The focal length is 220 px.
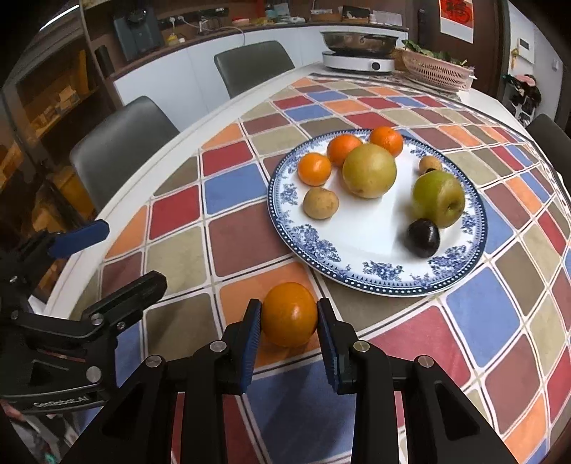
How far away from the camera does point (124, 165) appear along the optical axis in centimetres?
53.2

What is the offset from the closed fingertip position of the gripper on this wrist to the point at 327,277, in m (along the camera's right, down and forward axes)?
(0.027, -0.014, 0.026)

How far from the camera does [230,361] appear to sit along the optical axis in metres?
0.071

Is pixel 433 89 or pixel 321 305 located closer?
pixel 321 305

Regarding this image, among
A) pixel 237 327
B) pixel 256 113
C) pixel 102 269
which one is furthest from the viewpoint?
pixel 256 113

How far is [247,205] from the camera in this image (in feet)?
0.690

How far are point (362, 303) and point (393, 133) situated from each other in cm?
18.3

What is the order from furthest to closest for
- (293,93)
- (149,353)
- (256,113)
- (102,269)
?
(293,93) > (256,113) > (102,269) > (149,353)

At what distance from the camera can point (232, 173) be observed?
0.246 metres

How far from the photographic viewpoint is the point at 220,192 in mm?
228

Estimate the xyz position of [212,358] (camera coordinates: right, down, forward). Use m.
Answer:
(-0.027, 0.040, 0.067)

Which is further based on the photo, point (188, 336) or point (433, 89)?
point (433, 89)

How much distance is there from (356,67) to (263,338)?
0.705m

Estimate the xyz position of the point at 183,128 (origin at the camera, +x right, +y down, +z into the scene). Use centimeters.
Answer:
(-48.3, -53.9, 82.0)

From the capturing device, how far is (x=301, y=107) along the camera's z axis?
34.3cm

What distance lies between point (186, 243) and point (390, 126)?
1.042 feet

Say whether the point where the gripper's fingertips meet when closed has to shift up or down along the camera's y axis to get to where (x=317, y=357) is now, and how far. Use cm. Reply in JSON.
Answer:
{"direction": "down", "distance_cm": 3.4}

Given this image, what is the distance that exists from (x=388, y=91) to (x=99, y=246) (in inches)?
24.69

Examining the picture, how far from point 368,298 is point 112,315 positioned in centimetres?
15.2

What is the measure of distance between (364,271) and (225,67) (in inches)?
31.31

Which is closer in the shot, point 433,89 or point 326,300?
point 326,300

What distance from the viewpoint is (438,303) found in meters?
0.129

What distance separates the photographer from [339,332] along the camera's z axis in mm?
85

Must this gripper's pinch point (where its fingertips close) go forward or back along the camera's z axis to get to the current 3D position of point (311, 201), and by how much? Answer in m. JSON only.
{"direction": "forward", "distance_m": 0.042}

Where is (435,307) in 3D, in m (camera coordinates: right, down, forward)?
(0.105, 0.044, 0.128)

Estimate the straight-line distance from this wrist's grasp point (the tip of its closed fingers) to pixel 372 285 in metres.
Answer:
0.054

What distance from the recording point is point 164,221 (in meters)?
0.219
